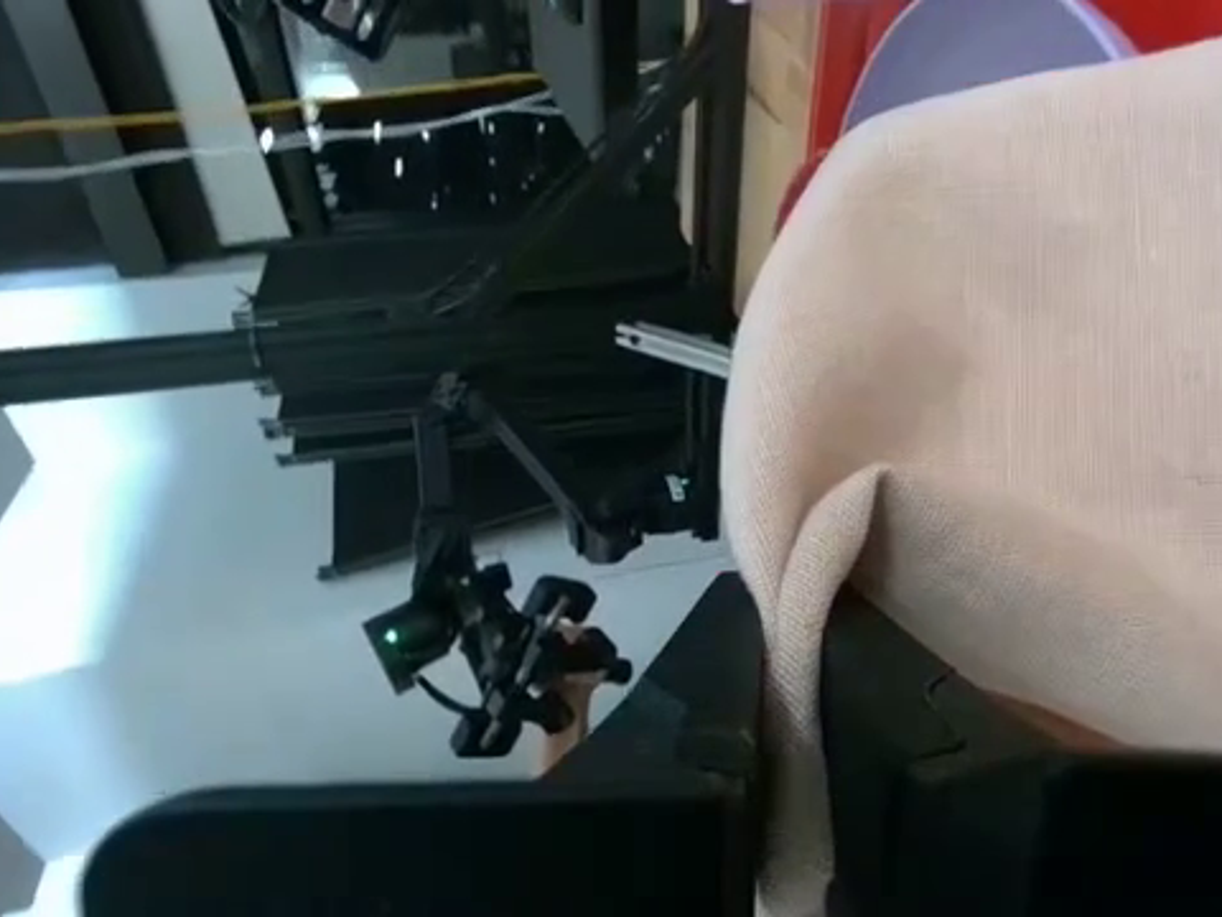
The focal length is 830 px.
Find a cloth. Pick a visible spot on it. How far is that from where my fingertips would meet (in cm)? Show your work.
Where the fingertips would meet: pixel (771, 604), depth ≈ 10.9 cm
Cloth: pixel (1045, 421), depth ≈ 13.9 cm
Ahead = object depth - fingertip depth = 13.9 - 10.9 = 3.0 cm
Right of the fingertips ≈ 4.9 cm
Down from the fingertips ≈ -2.6 cm
Total distance = sqrt(ahead^2 + right^2 + down^2) = sqrt(3.0^2 + 4.9^2 + (-2.6)^2) = 6.3 cm
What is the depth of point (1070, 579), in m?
0.119
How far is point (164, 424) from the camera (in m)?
3.188
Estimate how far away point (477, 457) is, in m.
3.317
